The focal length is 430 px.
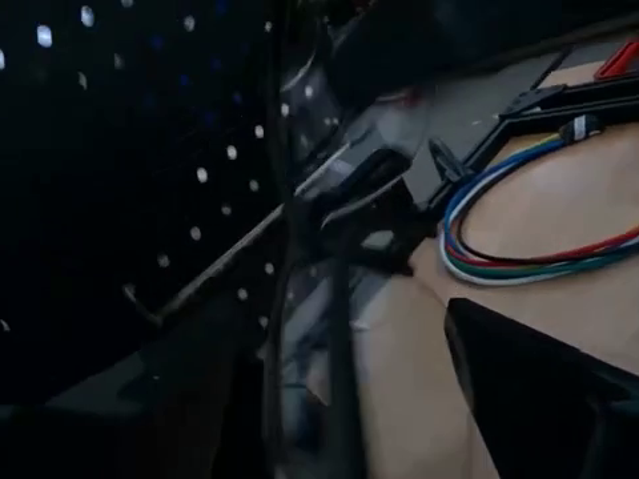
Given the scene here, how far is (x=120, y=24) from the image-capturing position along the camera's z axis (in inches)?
11.50

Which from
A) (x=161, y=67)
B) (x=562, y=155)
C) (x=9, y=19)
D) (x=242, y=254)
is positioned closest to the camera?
(x=9, y=19)

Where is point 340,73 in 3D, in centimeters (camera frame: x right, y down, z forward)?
(0.6, -4.6, 12.0)

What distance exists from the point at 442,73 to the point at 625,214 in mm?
314

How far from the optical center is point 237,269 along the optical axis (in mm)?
348

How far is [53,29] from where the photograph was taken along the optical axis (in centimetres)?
26.9

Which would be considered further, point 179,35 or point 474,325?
point 179,35

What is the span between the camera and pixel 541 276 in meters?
0.329

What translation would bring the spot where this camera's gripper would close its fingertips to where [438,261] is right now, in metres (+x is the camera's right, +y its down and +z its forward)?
(0.104, 0.001, 0.298)

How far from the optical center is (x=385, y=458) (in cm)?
27.1

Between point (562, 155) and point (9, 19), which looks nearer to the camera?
point (9, 19)

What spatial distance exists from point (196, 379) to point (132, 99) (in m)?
0.280

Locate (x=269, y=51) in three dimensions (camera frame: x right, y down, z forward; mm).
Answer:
(-42, -158, 360)

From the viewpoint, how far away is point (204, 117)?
330 millimetres

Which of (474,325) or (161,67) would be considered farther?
(161,67)

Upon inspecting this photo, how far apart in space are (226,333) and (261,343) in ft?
0.941

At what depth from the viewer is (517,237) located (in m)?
0.378

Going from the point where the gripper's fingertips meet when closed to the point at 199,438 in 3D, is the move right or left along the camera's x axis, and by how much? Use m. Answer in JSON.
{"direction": "left", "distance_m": 0.029}

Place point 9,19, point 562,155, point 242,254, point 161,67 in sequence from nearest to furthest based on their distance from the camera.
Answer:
point 9,19 → point 161,67 → point 242,254 → point 562,155

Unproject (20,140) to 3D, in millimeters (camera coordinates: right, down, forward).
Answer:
(-185, -61, 259)

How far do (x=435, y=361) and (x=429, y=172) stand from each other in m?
0.265

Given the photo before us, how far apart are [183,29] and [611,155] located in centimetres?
39.2

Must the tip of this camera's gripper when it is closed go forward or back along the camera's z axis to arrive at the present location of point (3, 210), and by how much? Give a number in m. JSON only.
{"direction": "forward", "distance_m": 0.145}

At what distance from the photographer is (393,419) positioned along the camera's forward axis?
292mm

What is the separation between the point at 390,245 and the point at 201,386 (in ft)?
1.249

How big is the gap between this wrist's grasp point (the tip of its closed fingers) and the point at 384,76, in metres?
0.063

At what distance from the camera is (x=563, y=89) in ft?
1.707
